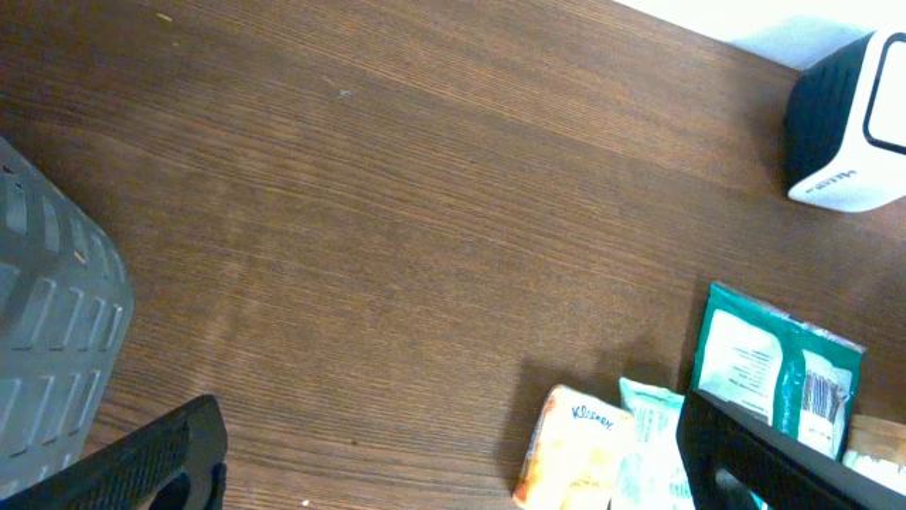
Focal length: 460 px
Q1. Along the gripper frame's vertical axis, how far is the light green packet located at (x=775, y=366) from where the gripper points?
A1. Move the gripper 15.2 centimetres down.

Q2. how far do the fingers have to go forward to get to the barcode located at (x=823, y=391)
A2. That'd be 19.3 centimetres.

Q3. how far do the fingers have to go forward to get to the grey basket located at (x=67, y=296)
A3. That'd be 8.7 centimetres.

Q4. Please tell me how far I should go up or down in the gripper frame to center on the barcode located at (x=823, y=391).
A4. Move the gripper 17.0 centimetres down.

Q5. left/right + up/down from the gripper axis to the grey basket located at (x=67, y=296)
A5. Move 15.7 centimetres left and 2.4 centimetres down.

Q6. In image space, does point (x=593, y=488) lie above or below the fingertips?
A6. In the frame, point (x=593, y=488) is below the fingertips.

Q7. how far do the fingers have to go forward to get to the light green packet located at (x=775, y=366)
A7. That'd be 20.0 centimetres.

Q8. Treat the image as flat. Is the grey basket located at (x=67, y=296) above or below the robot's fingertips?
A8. In the image, the grey basket located at (x=67, y=296) is above the robot's fingertips.

